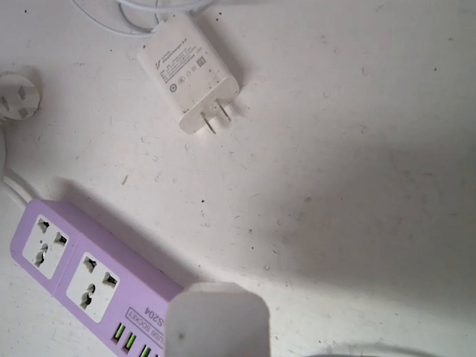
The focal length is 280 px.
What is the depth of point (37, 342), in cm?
24.2
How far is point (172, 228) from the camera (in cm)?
20.7
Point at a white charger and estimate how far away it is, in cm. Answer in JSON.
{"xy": [183, 64], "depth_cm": 18.1}
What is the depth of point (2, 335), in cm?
25.5
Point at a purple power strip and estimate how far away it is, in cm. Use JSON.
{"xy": [130, 330], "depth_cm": 18.0}
